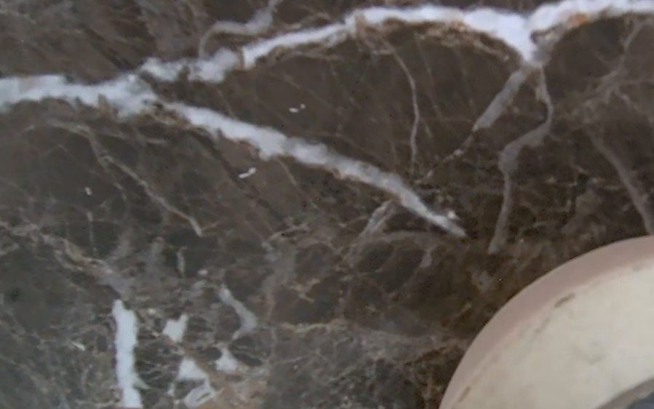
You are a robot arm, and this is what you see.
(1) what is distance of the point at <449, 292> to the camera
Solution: 11.5 cm.
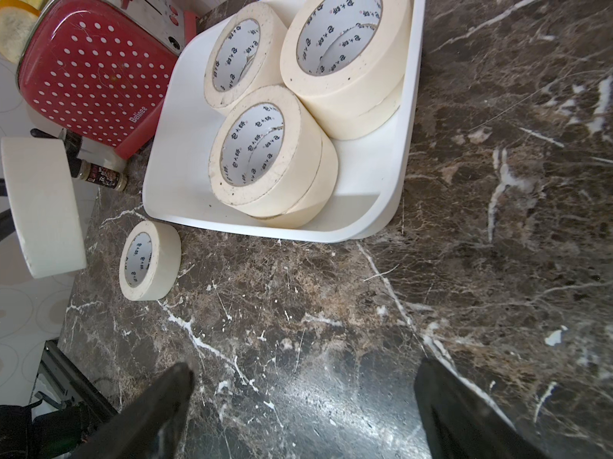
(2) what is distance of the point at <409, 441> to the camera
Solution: 20.0 cm.
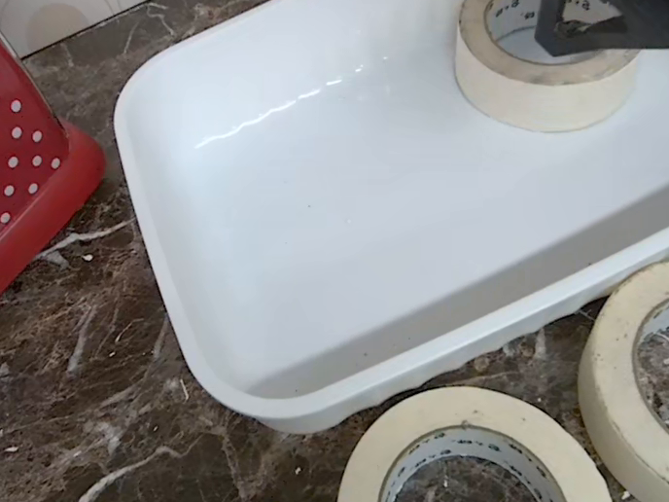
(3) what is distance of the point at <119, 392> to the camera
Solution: 37.1 cm.
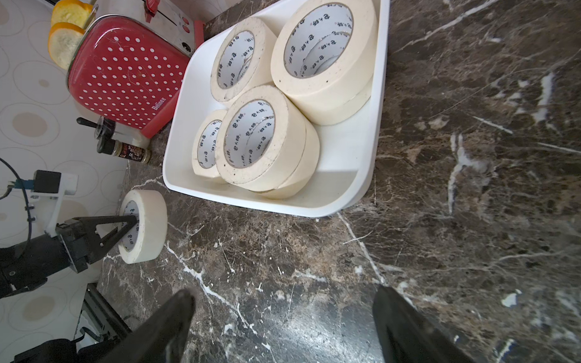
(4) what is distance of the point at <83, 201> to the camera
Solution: 62.8 cm.
